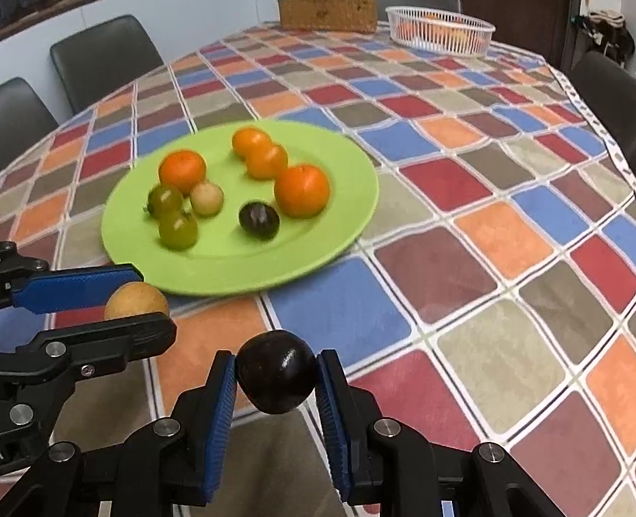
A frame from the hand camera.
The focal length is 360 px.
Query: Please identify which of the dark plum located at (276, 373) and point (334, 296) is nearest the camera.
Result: The dark plum located at (276, 373).
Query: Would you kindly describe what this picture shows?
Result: Black gripper jaws with blue pads hold a dark round object above a table with a colorful checked cloth, while another gripper holds a tan one near a plate of small fruits.
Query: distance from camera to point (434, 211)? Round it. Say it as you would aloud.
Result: Twenty-seven centimetres.
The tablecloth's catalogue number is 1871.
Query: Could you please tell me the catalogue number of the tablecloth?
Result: The tablecloth's catalogue number is 1871.
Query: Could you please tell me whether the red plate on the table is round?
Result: The plate is green, and it's round.
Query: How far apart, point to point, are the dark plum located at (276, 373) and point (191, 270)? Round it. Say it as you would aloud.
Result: Twelve centimetres.
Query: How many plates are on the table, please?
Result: There is one plate on the table.
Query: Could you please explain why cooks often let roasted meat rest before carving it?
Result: Resting helps the meat hold on to more of its juices when it is cut.
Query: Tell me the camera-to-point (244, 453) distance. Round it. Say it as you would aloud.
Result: Fifteen centimetres.
